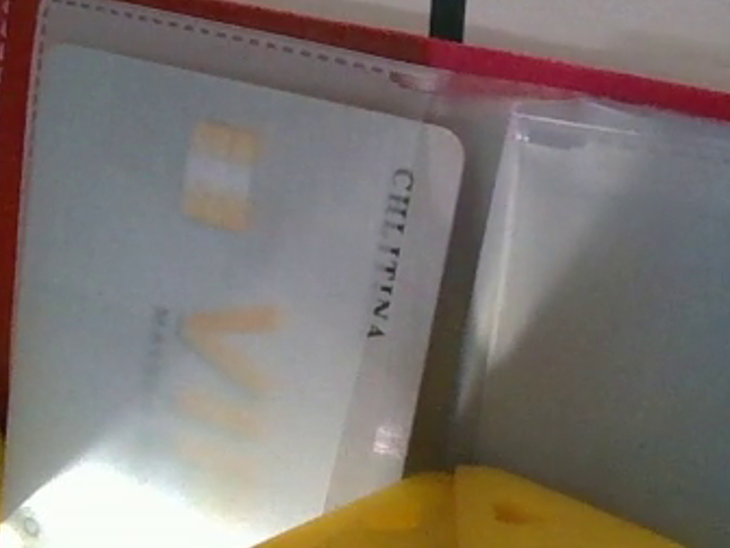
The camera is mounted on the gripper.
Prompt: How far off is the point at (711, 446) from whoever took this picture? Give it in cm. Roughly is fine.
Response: 8 cm or so.

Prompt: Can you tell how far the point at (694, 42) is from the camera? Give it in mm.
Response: Approximately 80 mm.

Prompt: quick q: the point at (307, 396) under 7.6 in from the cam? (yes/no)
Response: yes

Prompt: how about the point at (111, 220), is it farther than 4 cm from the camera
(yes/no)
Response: yes

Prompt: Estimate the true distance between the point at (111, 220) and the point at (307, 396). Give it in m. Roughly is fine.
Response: Just about 0.03 m.

